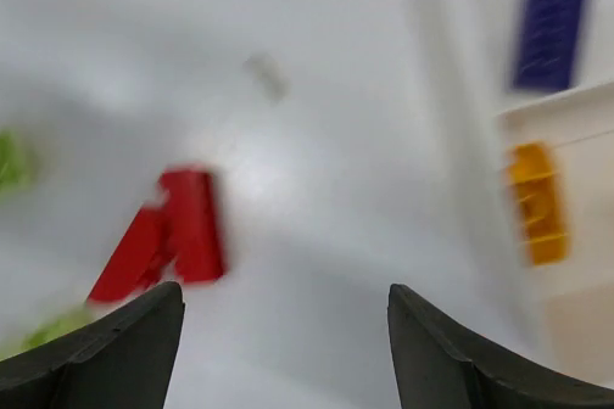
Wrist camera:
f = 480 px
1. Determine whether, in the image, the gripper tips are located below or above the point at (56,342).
Above
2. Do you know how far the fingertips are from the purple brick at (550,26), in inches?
Roughly 8.1 in
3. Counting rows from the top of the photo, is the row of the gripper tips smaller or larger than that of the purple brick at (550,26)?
Larger
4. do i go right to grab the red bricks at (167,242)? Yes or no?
No
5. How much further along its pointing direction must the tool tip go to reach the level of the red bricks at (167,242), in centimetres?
Roughly 7.8 cm
